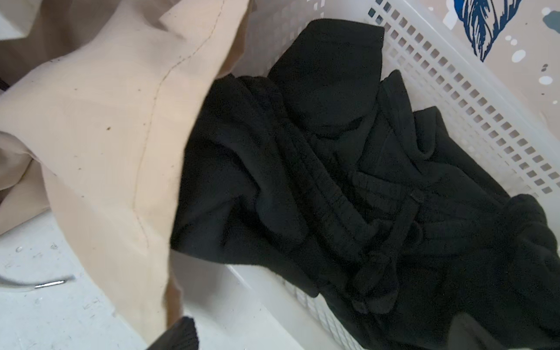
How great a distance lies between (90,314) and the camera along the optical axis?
0.251 m

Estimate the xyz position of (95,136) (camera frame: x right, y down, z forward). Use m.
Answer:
(-0.079, -0.016, 0.142)

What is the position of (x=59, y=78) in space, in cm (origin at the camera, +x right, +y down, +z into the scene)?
(-9.8, -4.2, 14.9)

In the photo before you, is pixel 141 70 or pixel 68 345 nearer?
pixel 141 70

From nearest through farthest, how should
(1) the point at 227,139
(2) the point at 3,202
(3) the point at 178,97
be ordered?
(3) the point at 178,97 → (1) the point at 227,139 → (2) the point at 3,202

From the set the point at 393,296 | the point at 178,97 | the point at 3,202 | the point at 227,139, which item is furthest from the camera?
the point at 3,202

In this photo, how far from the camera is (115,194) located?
0.141 metres

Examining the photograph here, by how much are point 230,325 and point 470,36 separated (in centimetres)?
38.3

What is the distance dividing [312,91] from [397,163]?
10.1cm

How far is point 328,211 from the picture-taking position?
9.21 inches

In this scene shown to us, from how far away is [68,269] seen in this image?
258 millimetres

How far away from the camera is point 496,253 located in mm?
221

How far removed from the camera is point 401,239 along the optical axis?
252mm

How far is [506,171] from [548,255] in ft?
0.396

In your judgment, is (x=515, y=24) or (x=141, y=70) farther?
(x=515, y=24)

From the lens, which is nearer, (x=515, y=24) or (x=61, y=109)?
(x=61, y=109)

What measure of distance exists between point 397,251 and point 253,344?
14.3 cm

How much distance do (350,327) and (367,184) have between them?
4.51 inches

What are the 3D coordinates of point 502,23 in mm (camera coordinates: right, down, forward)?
(243, -155, 278)

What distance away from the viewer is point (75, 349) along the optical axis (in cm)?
24.5

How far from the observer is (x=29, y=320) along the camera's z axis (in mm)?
247

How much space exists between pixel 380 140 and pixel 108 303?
256 millimetres

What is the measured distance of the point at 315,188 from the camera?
0.767 ft
